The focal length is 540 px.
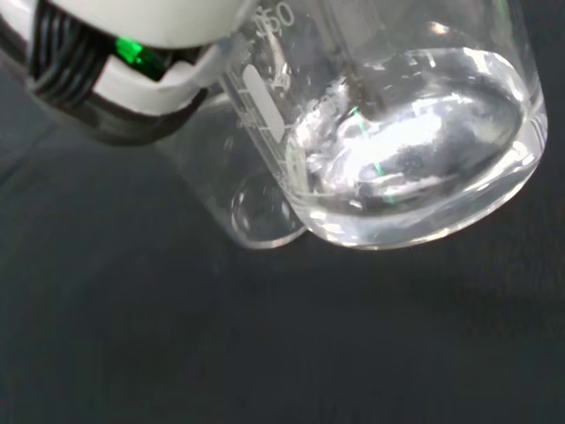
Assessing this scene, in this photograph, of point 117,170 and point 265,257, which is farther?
point 117,170

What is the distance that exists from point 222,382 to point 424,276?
0.343 feet

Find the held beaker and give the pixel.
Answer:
(396, 132)

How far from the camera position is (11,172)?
1.423ft

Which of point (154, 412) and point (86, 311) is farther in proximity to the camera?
point (86, 311)

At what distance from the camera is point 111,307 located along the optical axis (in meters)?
0.305

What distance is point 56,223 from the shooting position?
371 millimetres

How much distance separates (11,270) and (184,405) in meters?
0.178

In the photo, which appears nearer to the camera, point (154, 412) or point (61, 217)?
point (154, 412)

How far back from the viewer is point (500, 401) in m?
0.203

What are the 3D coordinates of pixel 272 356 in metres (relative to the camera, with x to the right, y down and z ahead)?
(-0.006, 0.067, 0.250)

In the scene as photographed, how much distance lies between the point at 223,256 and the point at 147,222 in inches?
2.67

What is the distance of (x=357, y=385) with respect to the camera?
0.227 meters

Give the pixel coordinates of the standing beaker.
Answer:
(252,199)

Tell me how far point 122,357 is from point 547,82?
0.263 m

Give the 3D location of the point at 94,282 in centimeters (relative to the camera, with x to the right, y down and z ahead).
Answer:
(-11.4, 4.1, 32.3)

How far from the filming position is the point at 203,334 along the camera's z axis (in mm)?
272

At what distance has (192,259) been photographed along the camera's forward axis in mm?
305

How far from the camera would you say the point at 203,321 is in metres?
0.276
